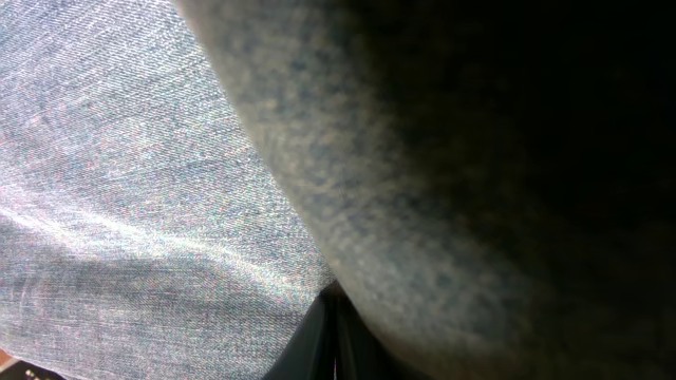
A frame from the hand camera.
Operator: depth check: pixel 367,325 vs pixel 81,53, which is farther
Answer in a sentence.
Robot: Pixel 81,53 is more distant.
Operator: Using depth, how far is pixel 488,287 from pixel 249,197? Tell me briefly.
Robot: Approximately 6.9 cm.
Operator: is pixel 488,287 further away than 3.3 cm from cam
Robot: Yes
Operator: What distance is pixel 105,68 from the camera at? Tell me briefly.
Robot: Looks like 10.8 cm.
